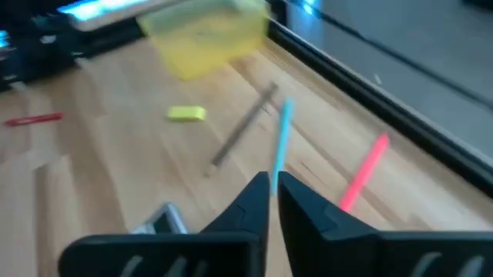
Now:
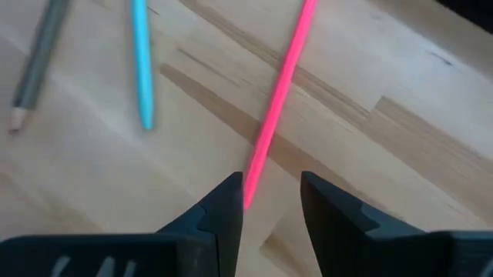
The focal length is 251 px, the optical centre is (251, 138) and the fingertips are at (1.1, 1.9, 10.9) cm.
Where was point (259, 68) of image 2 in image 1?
[339, 179]
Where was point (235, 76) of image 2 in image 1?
[325, 180]
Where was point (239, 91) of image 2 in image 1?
[326, 188]
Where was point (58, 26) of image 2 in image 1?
[239, 133]
